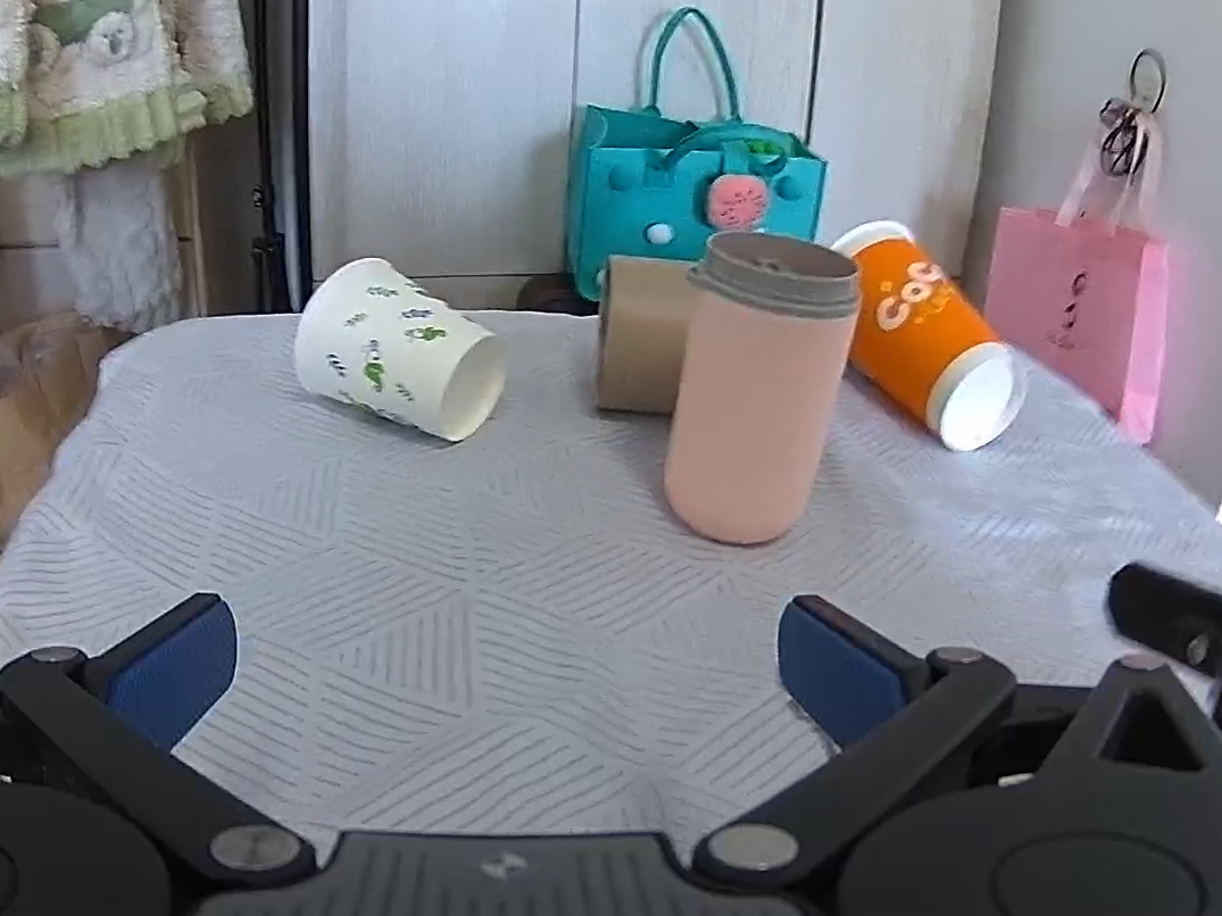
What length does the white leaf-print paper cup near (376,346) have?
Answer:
approx. 9.7 centimetres
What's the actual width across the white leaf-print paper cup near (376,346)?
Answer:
approx. 5.9 centimetres
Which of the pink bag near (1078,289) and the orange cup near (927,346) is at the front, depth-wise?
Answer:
the orange cup
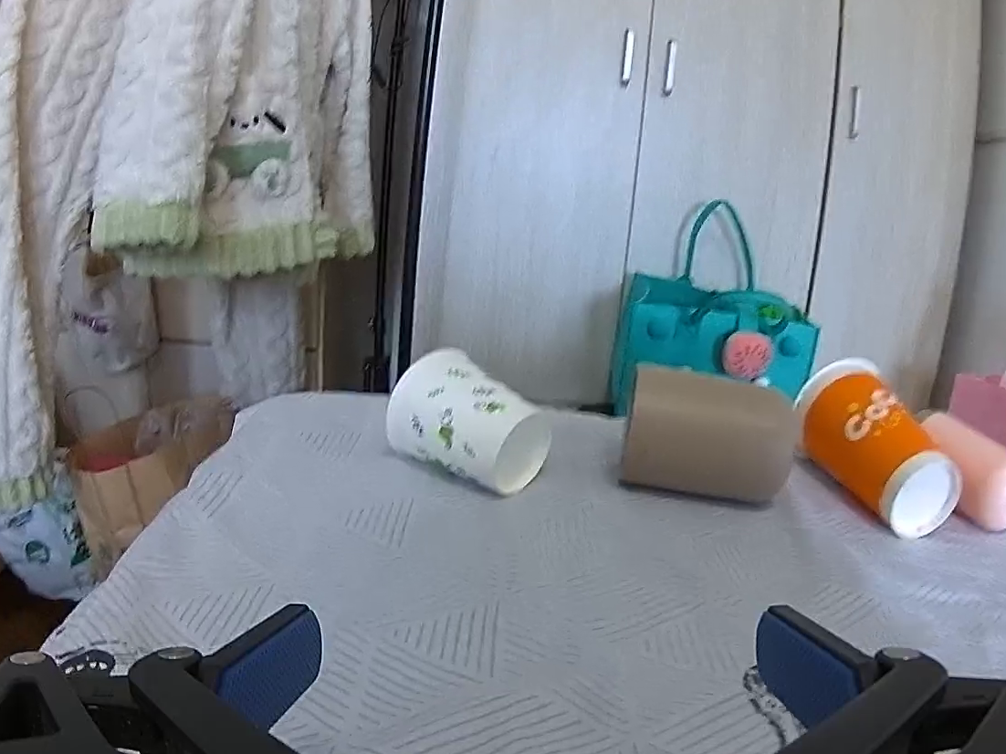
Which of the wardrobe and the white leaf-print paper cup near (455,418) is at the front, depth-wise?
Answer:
the white leaf-print paper cup
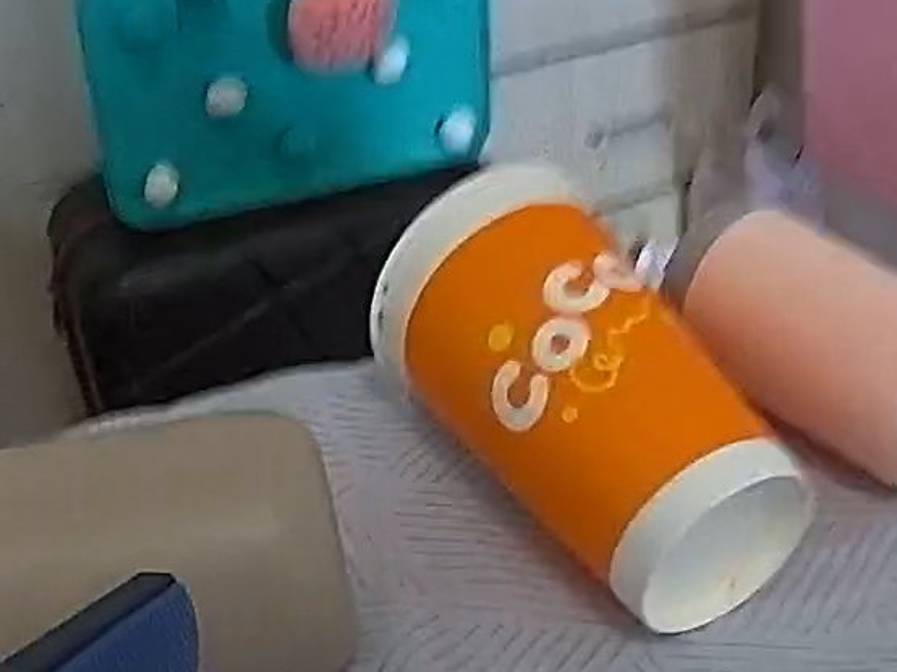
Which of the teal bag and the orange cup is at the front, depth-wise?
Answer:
the orange cup
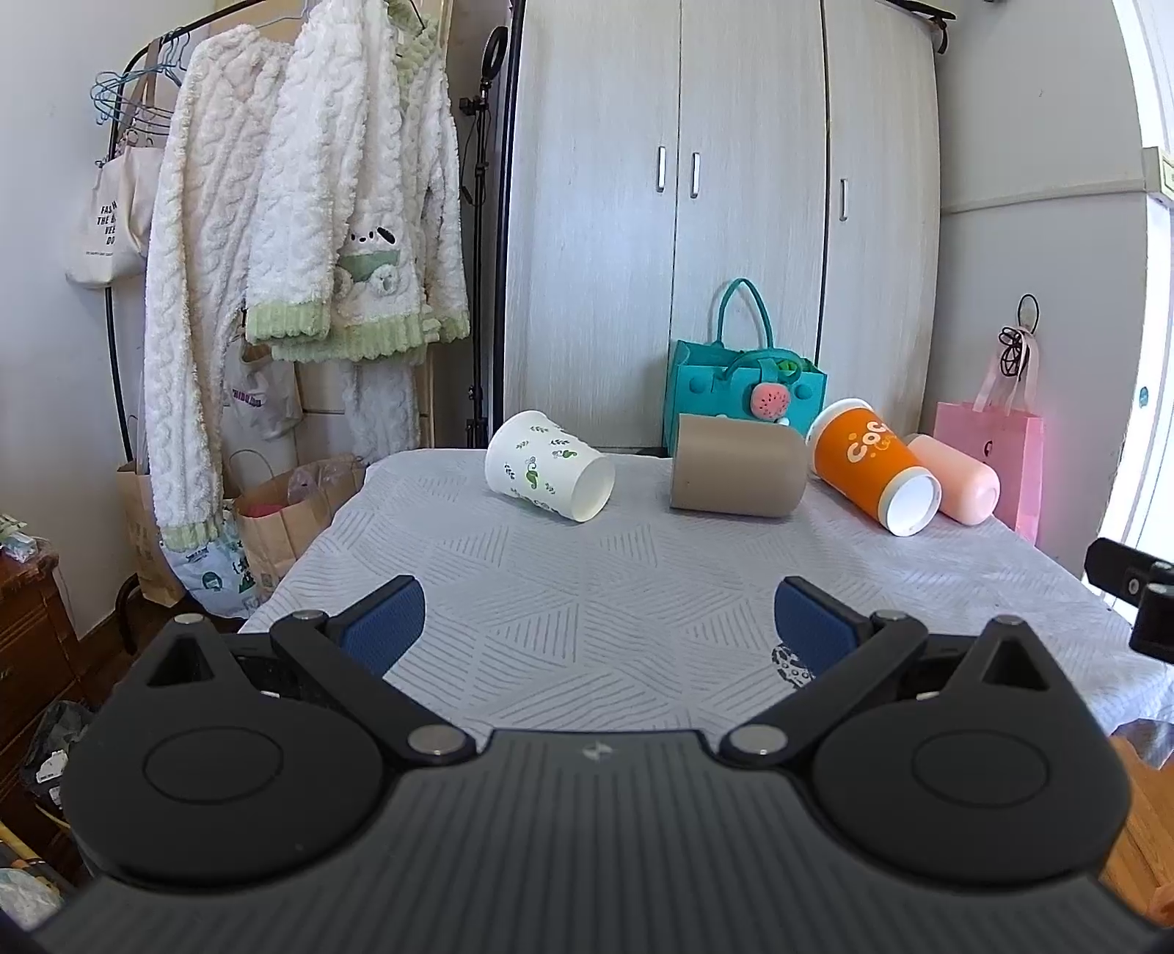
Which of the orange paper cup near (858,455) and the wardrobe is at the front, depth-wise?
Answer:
the orange paper cup
